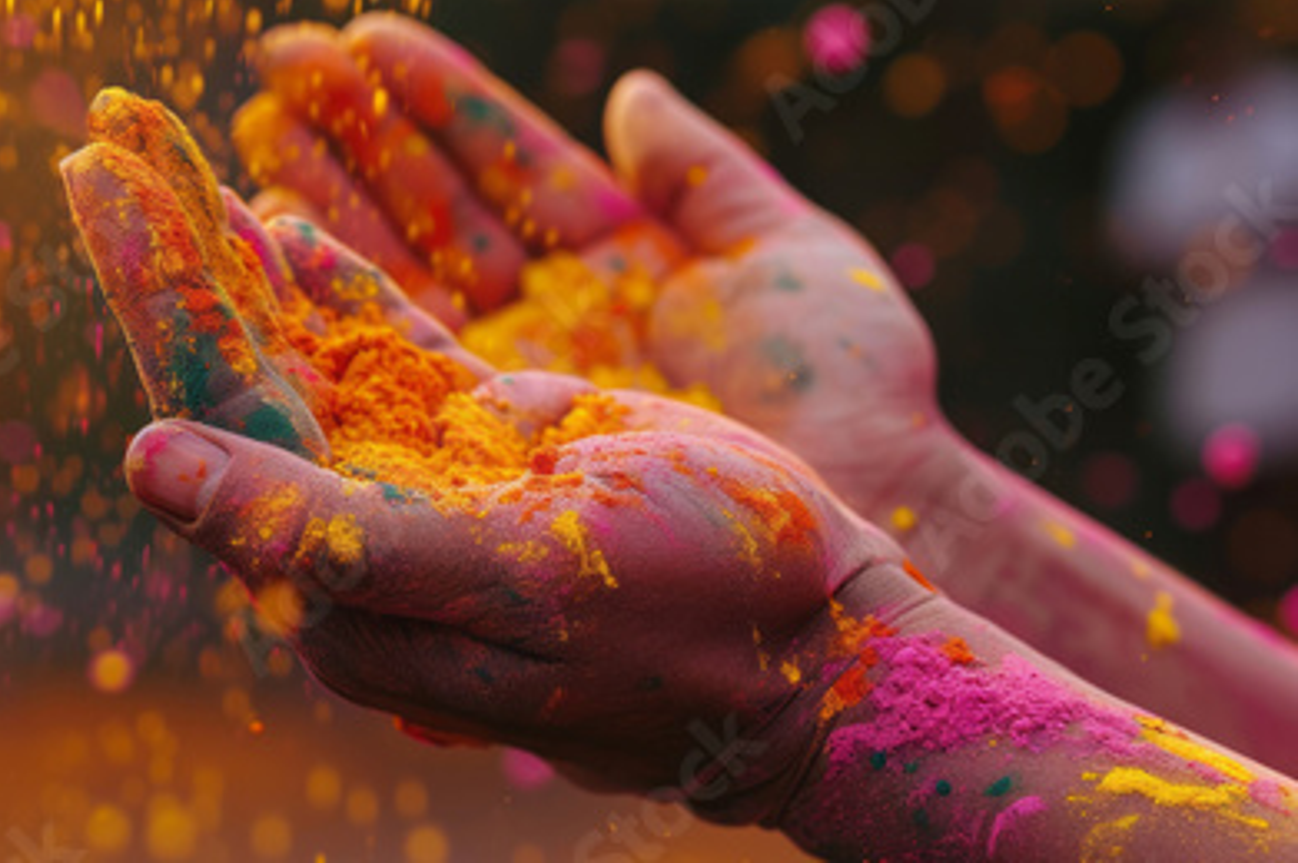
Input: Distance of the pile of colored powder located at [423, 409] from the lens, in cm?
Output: ~29.8 cm
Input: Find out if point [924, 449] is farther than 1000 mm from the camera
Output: no
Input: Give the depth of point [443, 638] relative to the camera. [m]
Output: ~0.261 m
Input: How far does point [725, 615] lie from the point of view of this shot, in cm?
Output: ~27.3 cm
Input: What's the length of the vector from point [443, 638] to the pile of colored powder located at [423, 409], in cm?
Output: ~5.1 cm
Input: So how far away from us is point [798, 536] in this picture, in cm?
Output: ~27.8 cm
